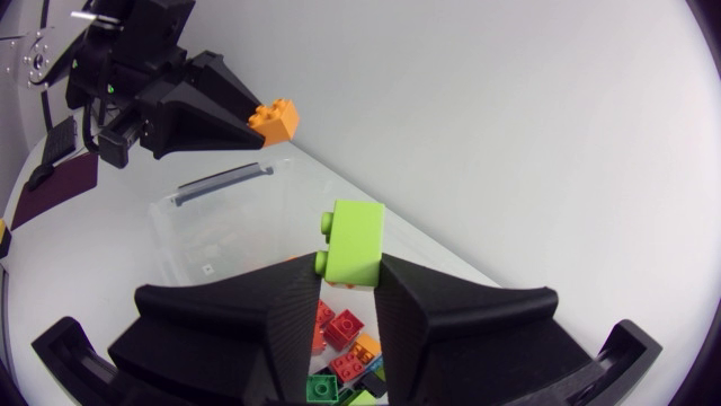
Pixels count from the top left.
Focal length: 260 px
How far apart are point column 390, row 325 and point column 176, row 38 in real space, point to point? Answer: 0.23 m.
What distance is point column 532, row 249 from the camera at? Answer: 0.37 m.
How far does the camera sit from the green brick at column 354, row 244? Answer: 0.09 m.
How much more remote from the camera is point column 459, row 208 than point column 390, row 325? Answer: 0.38 m.
What's the z-distance of point column 335, row 315 from the camera? Answer: 0.31 m.
